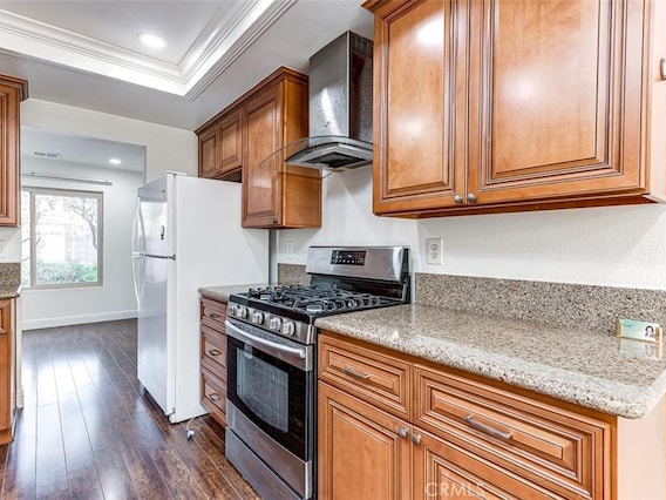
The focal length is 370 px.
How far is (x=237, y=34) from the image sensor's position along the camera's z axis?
6.71 feet

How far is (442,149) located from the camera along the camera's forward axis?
1.42 metres

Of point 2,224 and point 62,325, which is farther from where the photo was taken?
point 62,325

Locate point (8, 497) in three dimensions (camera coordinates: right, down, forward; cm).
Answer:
(-153, 116, 170)

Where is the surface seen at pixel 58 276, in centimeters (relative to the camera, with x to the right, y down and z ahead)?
(-392, 38, 516)

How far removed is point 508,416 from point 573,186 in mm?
668

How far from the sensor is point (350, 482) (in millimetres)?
1369

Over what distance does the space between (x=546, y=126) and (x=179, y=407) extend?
255 centimetres

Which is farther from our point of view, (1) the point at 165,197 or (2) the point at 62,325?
(2) the point at 62,325

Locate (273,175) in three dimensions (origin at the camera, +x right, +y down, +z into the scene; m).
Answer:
(-0.39, -0.48, 2.42)

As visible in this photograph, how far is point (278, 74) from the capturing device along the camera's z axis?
2.35m

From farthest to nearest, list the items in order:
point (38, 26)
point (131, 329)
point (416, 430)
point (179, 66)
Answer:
point (131, 329) > point (179, 66) > point (38, 26) > point (416, 430)

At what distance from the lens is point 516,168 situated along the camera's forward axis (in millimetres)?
1224

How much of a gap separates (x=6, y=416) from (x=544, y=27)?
3.22m

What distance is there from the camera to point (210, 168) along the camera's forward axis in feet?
10.8

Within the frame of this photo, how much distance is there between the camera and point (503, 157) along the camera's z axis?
1257 millimetres

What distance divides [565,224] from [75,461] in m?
2.65

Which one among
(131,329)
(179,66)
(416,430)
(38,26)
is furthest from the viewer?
(131,329)

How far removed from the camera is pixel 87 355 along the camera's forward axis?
3878 millimetres

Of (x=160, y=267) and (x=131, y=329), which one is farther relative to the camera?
(x=131, y=329)

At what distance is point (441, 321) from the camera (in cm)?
149

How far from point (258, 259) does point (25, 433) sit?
183 cm

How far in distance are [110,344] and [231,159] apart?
293cm
